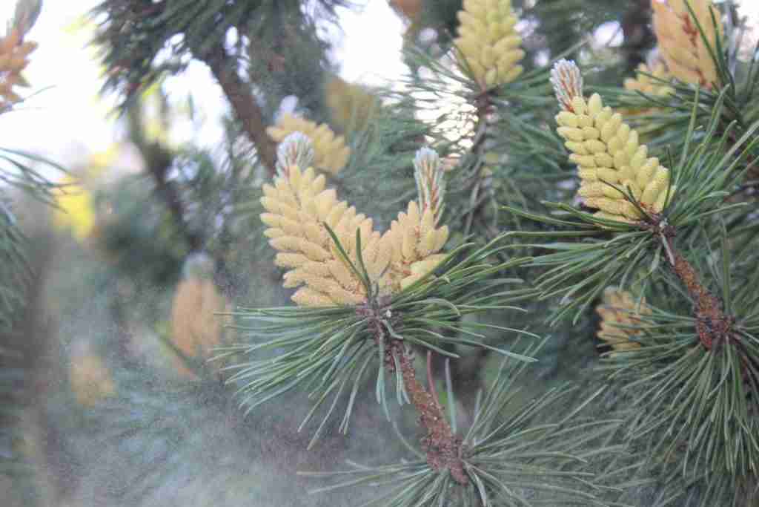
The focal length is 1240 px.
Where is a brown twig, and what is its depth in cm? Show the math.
Pixel: (420, 399)
Edges: (369, 303), (463, 482)
Span in the image = sqrt((463 - 369)^2 + (482 - 303)^2) = 202 px
True span: about 5.7 cm
Depth = focal length * true span / span in the image = 1240 * 5.7 / 202 = 35.0 cm
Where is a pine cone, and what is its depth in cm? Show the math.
Pixel: (606, 153)
Edges: (555, 67), (652, 212)
Span in the image = sqrt((652 - 555)^2 + (212 - 67)^2) = 174 px
True span: about 4.7 cm
Depth = focal length * true span / span in the image = 1240 * 4.7 / 174 = 33.5 cm
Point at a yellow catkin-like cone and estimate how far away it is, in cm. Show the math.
Pixel: (314, 240)
Edges: (281, 149), (359, 303)
Span in the image = sqrt((359 - 281)^2 + (303 - 149)^2) = 173 px
True span: about 4.6 cm
Depth = focal length * true span / span in the image = 1240 * 4.6 / 173 = 33.0 cm
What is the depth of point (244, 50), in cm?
45.0
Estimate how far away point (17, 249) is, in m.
0.41
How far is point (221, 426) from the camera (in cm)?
40.6
